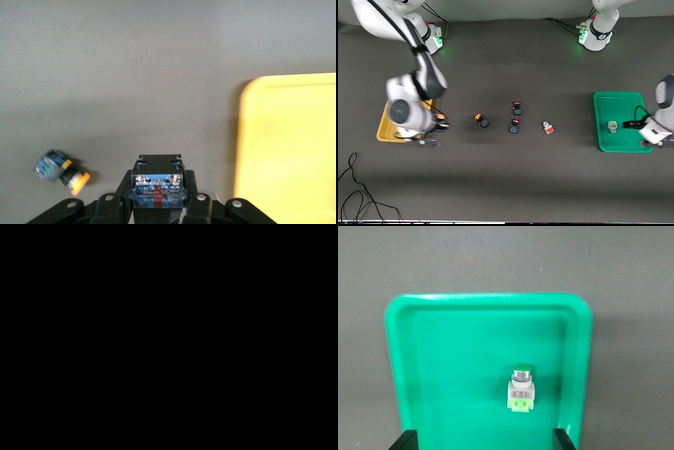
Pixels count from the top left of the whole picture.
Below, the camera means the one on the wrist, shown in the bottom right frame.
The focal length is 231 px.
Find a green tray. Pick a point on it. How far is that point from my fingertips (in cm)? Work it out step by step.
Where the fingertips would meet: pixel (486, 444), depth ≈ 16.4 cm
Green tray: pixel (457, 361), depth ≈ 33.8 cm
Ahead = object depth - fingertip depth = 33.8 - 16.4 = 17.4 cm
Right of the fingertips ≈ -5.3 cm
Down from the fingertips ≈ -5.7 cm
Distance = sqrt(ahead^2 + right^2 + down^2) = sqrt(17.4^2 + (-5.3)^2 + (-5.7)^2) = 19.1 cm
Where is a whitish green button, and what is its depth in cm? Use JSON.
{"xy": [522, 391], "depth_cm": 31.6}
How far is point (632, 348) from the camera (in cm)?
31.6
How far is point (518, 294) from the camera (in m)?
0.280
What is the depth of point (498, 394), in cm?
35.0
